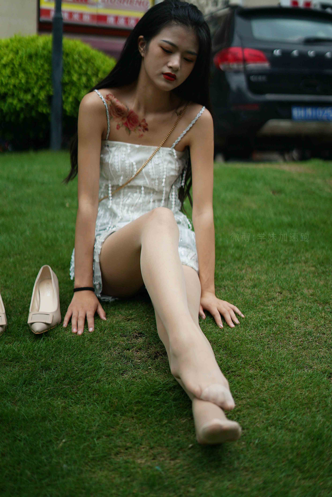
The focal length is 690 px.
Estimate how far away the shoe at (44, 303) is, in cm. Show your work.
Edges: (47, 265), (37, 333)
Actual size across the view ≈ 18.1 cm
Size in pixels = √((47 - 37)² + (333 - 265)²) = 69 px
Distance from the camera = focal length × actual size / size in pixels = 690 × 18.1 / 69 = 181.0 cm
